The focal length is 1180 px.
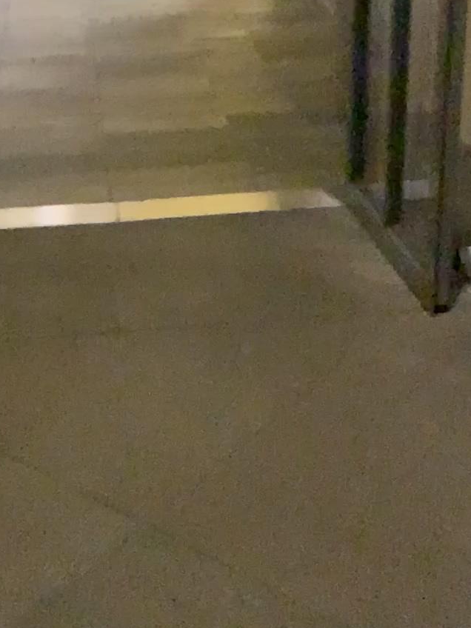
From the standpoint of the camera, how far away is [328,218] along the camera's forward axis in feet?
12.3

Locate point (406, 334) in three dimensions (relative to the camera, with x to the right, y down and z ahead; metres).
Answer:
(0.44, 0.05, 3.09)

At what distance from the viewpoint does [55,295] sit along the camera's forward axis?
3301 millimetres

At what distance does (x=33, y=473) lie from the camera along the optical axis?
2.57m

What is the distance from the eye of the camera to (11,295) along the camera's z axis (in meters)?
3.30

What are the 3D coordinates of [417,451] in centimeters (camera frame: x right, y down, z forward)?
(39, 29, 263)

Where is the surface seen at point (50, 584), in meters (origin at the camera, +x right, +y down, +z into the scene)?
(-0.34, 0.49, 2.26)

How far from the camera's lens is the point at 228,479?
254 cm

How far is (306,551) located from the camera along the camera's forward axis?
234 cm

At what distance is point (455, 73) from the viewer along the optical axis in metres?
3.30

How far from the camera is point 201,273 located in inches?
135

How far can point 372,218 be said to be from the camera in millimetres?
3553
